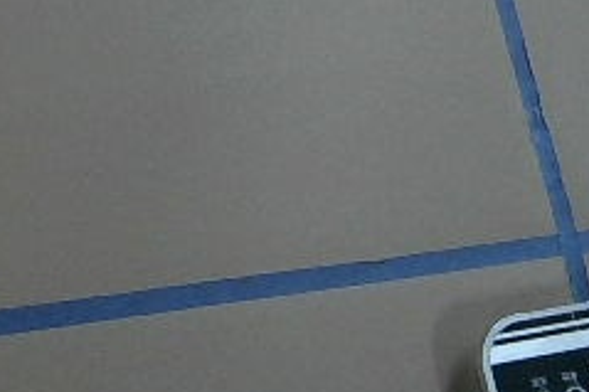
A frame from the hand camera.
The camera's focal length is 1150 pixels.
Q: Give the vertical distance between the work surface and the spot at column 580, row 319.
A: Its height is 1.7 cm.
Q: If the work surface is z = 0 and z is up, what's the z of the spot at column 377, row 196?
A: Its height is 0.0 cm.
